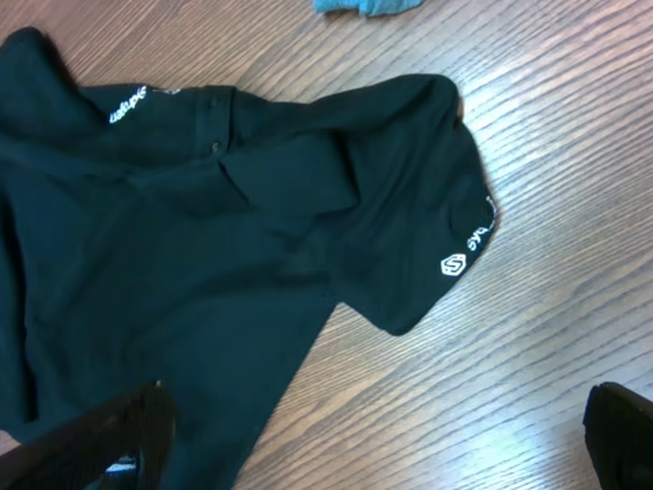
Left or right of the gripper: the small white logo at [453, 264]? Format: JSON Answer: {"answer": "right"}
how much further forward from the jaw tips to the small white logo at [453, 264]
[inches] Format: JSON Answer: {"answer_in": 8.3}
